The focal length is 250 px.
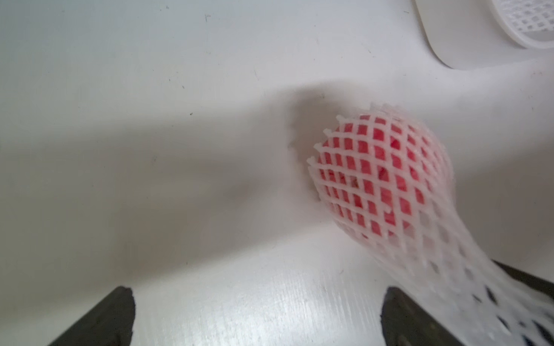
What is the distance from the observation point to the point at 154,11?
16.5 cm

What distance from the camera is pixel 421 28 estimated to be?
25.6 cm

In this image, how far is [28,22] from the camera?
5.44 inches

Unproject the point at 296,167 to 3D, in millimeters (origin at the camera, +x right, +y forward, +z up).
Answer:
(14, 193, 5)

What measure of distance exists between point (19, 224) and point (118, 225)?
0.163ft

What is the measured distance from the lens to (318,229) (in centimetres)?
19.6

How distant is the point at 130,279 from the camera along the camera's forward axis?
150mm

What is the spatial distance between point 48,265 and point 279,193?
0.470 feet

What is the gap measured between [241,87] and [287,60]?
0.149 feet

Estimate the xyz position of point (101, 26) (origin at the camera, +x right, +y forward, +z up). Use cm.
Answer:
(-11.6, 15.2, 9.0)

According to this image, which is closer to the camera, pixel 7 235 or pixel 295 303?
pixel 7 235

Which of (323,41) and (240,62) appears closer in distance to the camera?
(240,62)

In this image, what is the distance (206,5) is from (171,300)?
0.632 feet

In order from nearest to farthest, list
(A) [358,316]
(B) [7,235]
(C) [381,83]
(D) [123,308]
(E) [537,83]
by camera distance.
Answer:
(D) [123,308], (B) [7,235], (A) [358,316], (C) [381,83], (E) [537,83]

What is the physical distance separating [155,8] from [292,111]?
12.0 cm

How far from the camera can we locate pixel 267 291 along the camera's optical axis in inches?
7.02

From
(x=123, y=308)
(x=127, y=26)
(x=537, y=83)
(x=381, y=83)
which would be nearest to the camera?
(x=123, y=308)

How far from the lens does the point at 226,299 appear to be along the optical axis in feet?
0.552

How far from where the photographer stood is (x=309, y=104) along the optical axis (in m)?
0.201

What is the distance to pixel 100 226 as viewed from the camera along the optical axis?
5.73 inches

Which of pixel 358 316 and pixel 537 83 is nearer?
pixel 358 316

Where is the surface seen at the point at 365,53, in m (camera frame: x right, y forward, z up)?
(0.078, 0.227, 0.101)

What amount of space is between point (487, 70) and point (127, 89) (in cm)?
35.1
